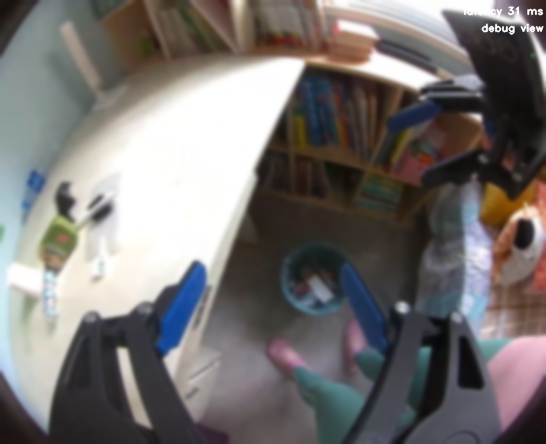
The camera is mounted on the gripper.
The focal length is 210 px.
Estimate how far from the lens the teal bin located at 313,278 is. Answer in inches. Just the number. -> 29.9
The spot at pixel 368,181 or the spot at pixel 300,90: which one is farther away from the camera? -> spot at pixel 368,181
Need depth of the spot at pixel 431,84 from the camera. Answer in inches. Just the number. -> 5.3
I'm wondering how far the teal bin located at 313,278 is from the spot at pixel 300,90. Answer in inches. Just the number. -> 25.5
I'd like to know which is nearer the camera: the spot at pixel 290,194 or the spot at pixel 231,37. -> spot at pixel 231,37
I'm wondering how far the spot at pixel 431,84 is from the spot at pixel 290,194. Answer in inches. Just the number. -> 35.6
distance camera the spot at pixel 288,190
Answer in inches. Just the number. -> 40.3
